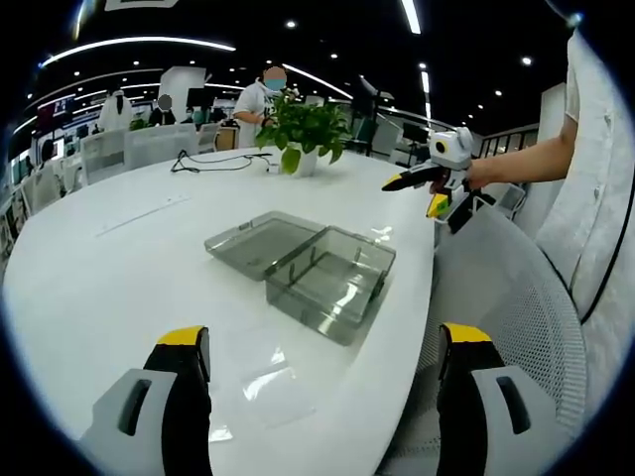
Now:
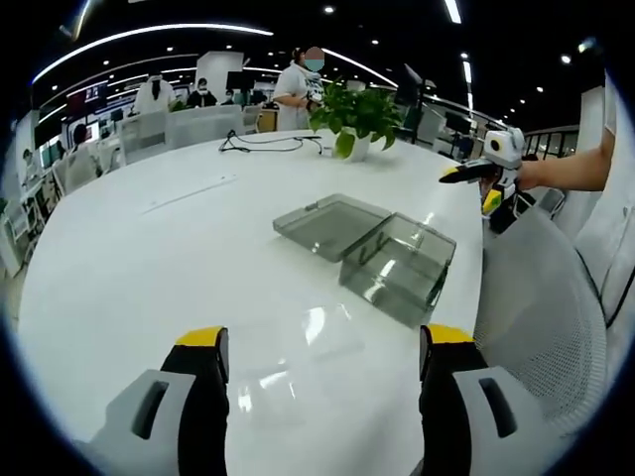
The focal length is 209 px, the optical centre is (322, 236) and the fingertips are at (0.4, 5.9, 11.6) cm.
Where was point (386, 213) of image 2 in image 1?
[320, 227]
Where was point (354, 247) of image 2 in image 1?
[280, 264]
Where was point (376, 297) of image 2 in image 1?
[306, 315]
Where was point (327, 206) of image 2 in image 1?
[263, 224]
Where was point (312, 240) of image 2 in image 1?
[239, 260]
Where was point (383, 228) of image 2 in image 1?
[316, 243]
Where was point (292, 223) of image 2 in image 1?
[224, 244]
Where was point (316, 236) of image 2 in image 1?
[244, 256]
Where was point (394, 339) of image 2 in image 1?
[326, 357]
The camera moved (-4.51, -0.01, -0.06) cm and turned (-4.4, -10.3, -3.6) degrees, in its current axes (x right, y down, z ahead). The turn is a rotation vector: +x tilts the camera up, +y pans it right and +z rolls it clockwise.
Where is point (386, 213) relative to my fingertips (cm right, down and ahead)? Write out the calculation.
In image 1: (320, 227)
Lens distortion: small
Without the rotation = (320, 227) rotated by (4.4, 10.3, 3.6) degrees = (359, 212)
Parallax in x = 359 − 386 = -27 px
Pixels from centre = 359 − 322 = 37 px
Depth = (focal length × move right − pixels from centre × move ahead) / parallax = (209 × (-4.51) − 37 × (-0.06)) / (-27) = (-942.59 − (-2.22)) / (-27) = -940.37 / (-27) = 34.8 cm
Right of the camera ≈ 11.2 cm
Down from the camera ≈ -4.0 cm
From the fingertips = (right, down, depth) − fingertips = (11.2, -4.0, 34.8) − (0.4, 5.9, 11.6) = (10.8, -9.9, 23.2) cm
Between the fingers? no
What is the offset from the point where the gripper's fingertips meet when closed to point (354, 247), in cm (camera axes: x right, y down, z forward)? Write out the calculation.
In image 1: (280, 264)
Lens distortion: small
Without the rotation = (280, 264) rotated by (4.4, 10.3, 3.6) degrees = (317, 246)
Parallax in x = 317 − 354 = -37 px
Pixels from centre = 317 − 322 = -5 px
Depth = (focal length × move right − pixels from centre × move ahead) / parallax = (209 × (-4.51) − (-5) × (-0.06)) / (-37) = (-942.59 − 0.3) / (-37) = -942.89 / (-37) = 25.5 cm
Right of the camera = (x − centre x) × depth / focal length = (354 − 322) × 25.5 / 209 = 3.9 cm
Down from the camera = (y − centre y) × depth / focal length = (247 − 236) × 25.5 / 209 = 1.3 cm
From the fingertips = (right, down, depth) − fingertips = (3.9, 1.3, 25.5) − (0.4, 5.9, 11.6) = (3.5, -4.6, 13.9) cm
Between the fingers? no
